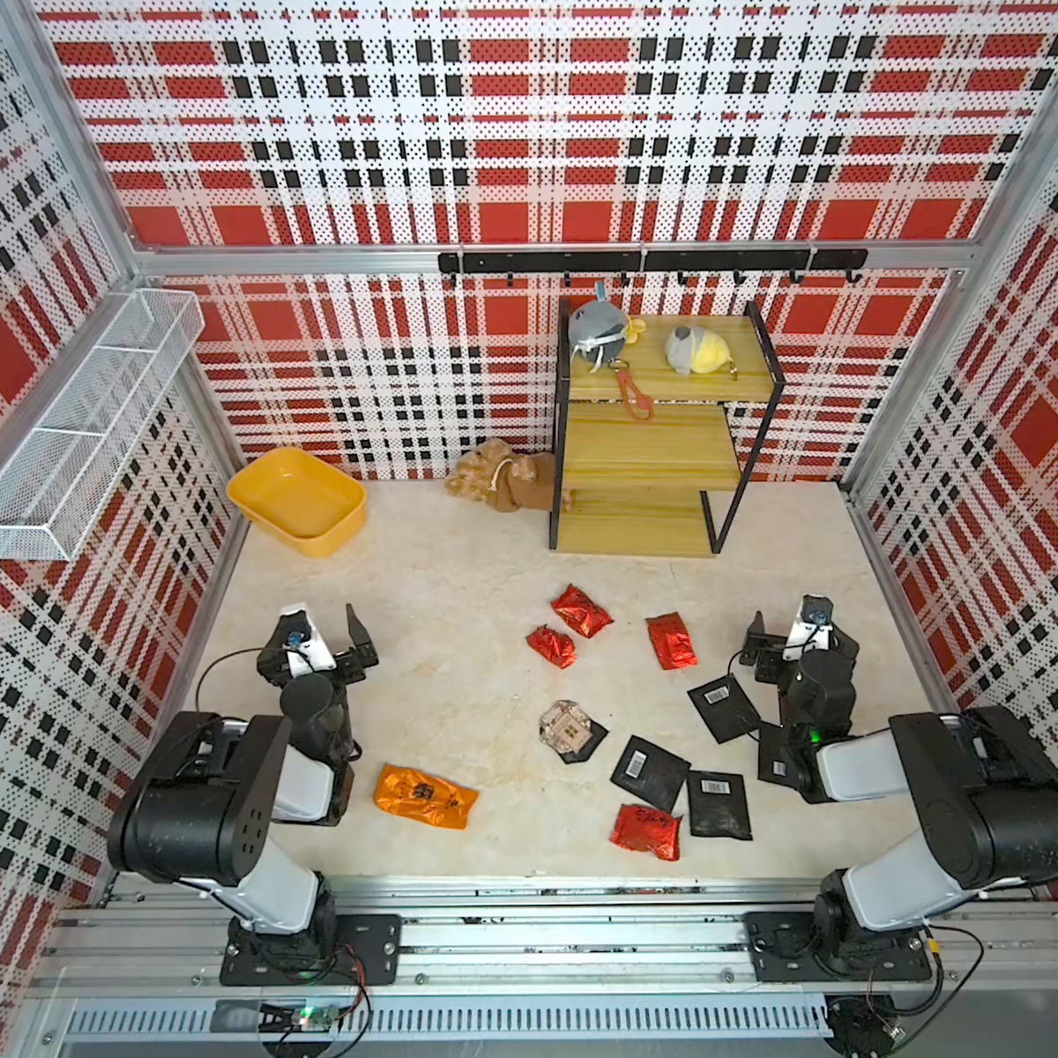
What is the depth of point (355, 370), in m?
1.10
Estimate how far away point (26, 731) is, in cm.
73.2
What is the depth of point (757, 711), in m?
0.94
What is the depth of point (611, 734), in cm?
92.7
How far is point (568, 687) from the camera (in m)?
0.97
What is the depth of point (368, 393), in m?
1.14
